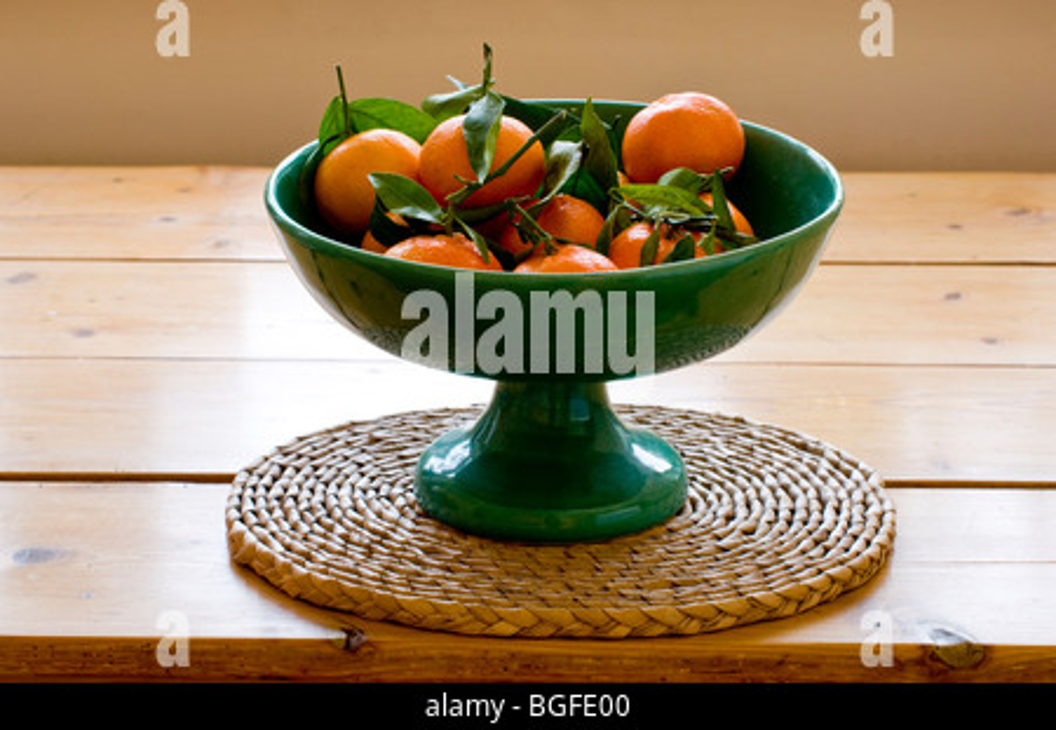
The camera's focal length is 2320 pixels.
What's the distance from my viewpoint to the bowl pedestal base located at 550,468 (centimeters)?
118.3 cm
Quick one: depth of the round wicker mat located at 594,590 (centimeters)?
111.9 cm
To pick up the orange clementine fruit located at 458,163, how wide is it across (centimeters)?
6.1 cm
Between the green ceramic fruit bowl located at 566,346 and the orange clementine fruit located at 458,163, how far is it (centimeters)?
13.0 cm
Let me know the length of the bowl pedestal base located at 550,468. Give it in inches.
5.3 in
